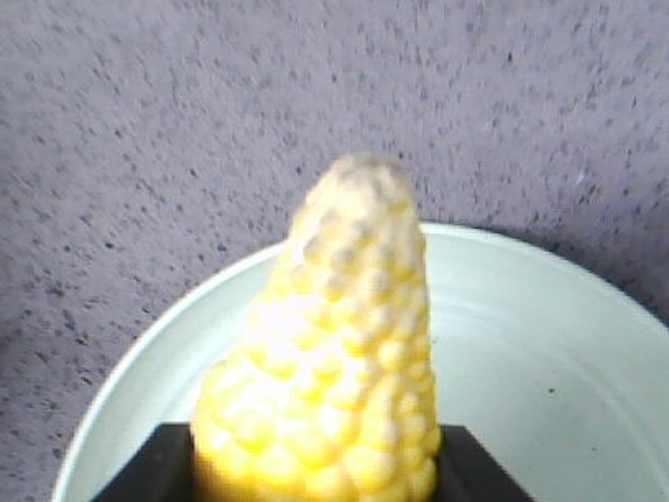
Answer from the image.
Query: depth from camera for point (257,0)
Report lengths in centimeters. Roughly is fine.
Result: 30 cm or so.
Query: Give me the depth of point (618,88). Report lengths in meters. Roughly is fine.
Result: About 0.26 m from the camera.
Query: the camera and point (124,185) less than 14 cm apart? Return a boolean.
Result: false
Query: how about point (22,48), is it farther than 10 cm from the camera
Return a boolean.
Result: true
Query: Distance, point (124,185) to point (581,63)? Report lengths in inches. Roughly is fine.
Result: Around 6 in, point to point.
